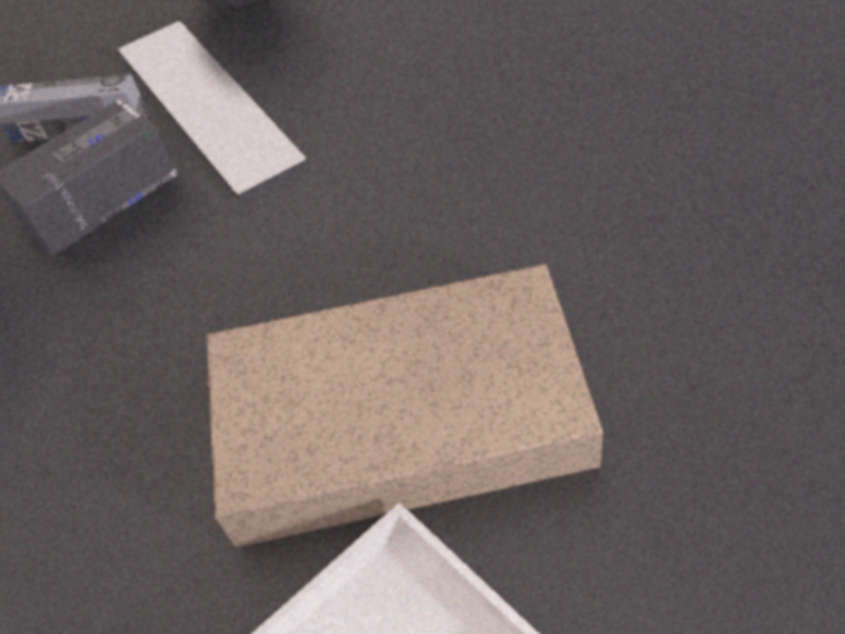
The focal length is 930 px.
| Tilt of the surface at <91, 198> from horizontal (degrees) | 90 |
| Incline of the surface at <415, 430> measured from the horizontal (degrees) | 0 |
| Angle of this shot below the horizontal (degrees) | 51 |
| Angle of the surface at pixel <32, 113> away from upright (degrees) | 0 |
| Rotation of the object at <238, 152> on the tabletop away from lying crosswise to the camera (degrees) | 56 |
